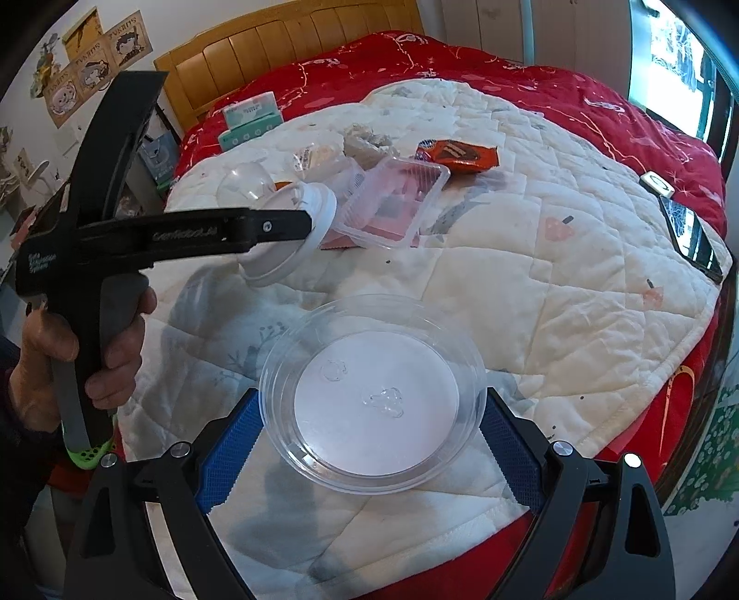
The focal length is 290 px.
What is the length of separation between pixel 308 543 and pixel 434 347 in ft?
0.36

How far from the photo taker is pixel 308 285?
20.2 cm

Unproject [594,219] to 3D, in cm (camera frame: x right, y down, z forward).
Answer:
(18.6, -7.8, 17.0)

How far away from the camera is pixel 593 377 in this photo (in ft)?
0.39

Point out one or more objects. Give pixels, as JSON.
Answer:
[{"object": "clear dome lid", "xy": [374, 393]}]

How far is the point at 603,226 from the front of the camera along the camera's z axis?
0.544 feet

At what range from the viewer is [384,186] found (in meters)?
0.23

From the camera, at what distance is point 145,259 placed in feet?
0.28

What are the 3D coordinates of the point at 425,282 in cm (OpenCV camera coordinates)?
(3.6, -2.0, 17.9)

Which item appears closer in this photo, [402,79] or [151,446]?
[151,446]

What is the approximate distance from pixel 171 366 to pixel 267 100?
1.963 feet

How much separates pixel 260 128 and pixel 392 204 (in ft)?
1.66

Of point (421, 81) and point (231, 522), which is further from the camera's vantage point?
point (421, 81)

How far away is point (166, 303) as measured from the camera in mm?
212

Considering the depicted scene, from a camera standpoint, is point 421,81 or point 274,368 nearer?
point 274,368

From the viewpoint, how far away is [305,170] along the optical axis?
0.952 feet

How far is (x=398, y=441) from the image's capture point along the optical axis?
110mm

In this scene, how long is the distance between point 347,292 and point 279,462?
0.376ft
